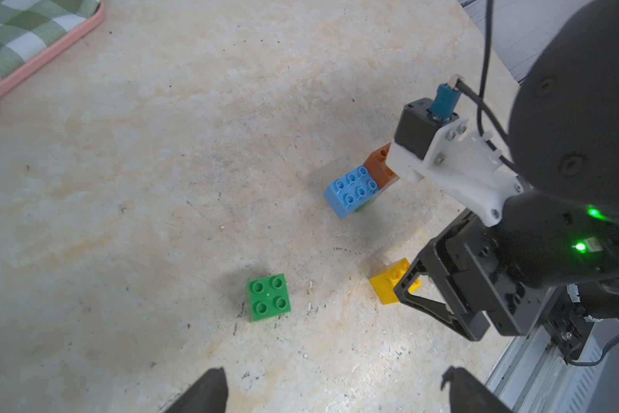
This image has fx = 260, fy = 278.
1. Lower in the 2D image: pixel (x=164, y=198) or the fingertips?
the fingertips
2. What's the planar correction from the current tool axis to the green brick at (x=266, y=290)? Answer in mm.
52 mm to the left, 55 mm down
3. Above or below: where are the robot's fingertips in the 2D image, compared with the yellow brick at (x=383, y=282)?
below
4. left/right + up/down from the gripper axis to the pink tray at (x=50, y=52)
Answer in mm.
257 mm to the left, 113 mm up
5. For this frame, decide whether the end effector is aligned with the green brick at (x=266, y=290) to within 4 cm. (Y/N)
N
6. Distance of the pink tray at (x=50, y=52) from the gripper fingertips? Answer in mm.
roughly 358 mm
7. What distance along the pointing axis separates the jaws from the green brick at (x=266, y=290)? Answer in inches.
roughly 4.3 in
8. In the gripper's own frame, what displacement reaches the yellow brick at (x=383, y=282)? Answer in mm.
57 mm to the right, 85 mm down, 158 mm forward
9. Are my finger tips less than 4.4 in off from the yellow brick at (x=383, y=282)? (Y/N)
N
